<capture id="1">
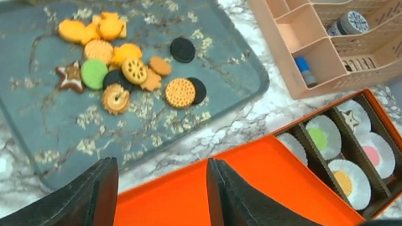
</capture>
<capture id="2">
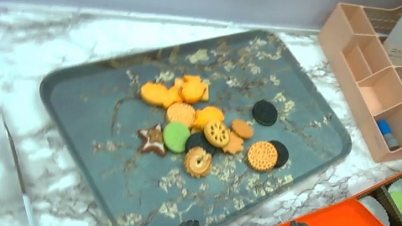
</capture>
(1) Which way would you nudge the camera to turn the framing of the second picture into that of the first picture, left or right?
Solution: Right.
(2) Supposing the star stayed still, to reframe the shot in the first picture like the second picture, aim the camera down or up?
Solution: Up.
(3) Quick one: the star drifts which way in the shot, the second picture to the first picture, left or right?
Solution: Left.
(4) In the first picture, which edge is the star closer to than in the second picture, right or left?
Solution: Left.
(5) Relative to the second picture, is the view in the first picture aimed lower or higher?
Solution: Lower.
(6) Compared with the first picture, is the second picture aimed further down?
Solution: No.
